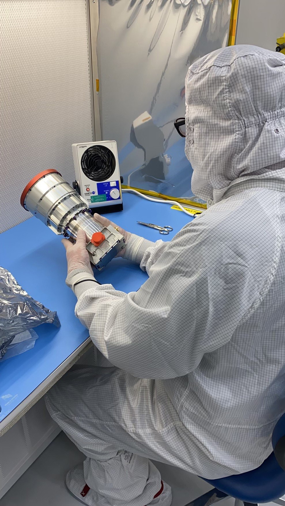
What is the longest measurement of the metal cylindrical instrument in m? Roughly 0.33 metres.
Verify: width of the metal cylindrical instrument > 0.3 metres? No.
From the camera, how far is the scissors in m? Roughly 1.79 metres.
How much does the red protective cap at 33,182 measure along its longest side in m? Roughly 0.13 metres.
